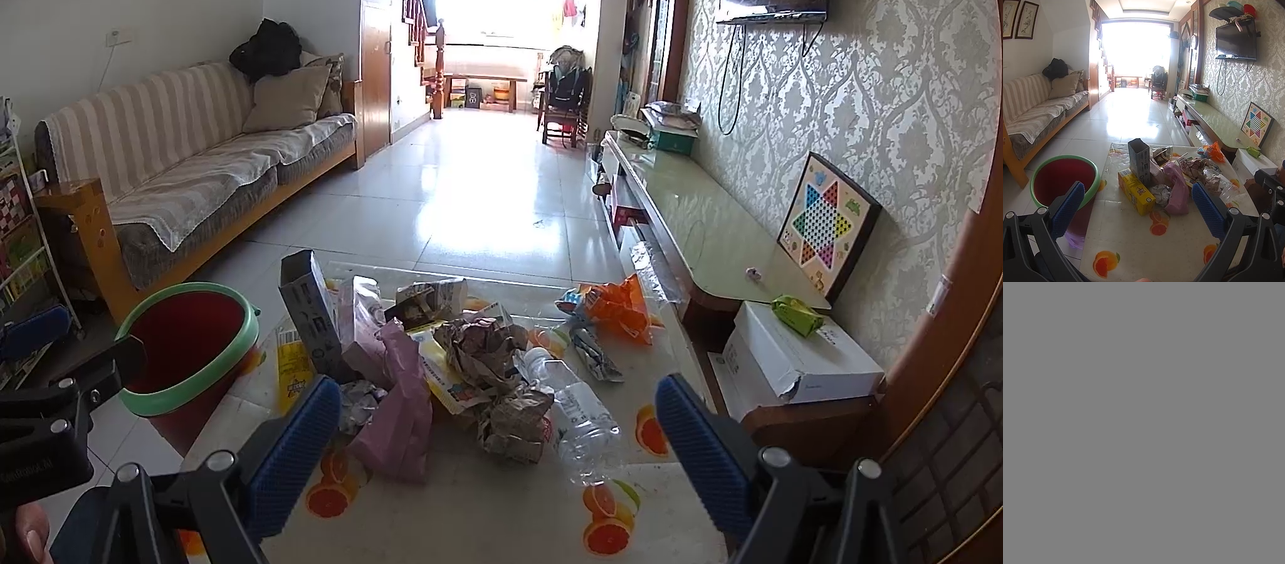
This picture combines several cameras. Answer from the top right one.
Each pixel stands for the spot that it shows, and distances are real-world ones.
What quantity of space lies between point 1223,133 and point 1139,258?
38.32 inches

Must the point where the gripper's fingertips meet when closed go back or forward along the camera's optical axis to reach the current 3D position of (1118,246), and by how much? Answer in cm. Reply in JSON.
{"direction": "forward", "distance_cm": 9.5}

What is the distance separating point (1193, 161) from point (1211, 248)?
24.9cm

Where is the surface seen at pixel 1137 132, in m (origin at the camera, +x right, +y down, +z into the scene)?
(-0.077, -0.104, 1.660)

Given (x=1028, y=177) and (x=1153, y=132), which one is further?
(x=1153, y=132)

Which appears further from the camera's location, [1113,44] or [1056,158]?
[1113,44]

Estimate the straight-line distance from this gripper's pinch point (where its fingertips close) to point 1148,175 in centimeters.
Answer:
23.5

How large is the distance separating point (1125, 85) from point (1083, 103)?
10.000ft

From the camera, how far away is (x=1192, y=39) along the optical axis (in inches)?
71.33

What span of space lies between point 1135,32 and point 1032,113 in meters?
3.867

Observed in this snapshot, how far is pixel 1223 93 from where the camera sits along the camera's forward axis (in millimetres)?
1296

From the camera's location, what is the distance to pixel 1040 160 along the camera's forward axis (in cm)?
101.8

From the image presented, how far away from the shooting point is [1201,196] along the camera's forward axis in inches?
3.54

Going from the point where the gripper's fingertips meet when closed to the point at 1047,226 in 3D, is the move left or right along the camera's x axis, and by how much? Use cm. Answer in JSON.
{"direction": "left", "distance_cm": 4.7}

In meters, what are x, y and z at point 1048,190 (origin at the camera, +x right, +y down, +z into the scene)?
(-0.350, 0.179, 0.372)

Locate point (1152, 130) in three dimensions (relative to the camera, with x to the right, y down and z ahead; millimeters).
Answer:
(106, -134, 1732)

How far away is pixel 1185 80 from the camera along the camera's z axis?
253.6 cm

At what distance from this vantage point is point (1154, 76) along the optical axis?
303.2 cm

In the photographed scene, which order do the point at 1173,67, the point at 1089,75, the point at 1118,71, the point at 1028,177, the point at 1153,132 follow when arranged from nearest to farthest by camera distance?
the point at 1028,177 < the point at 1153,132 < the point at 1089,75 < the point at 1173,67 < the point at 1118,71

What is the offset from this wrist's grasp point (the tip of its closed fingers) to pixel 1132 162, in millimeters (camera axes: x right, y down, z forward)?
(-24, 15, 207)

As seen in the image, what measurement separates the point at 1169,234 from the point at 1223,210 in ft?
0.869

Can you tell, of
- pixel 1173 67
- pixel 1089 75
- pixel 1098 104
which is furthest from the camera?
pixel 1173 67

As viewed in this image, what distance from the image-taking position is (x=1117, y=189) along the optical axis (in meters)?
0.371

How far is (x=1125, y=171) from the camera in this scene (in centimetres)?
36.7

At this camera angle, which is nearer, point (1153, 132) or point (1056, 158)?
point (1056, 158)

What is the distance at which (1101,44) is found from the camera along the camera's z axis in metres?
2.376

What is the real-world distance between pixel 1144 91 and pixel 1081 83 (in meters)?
2.577
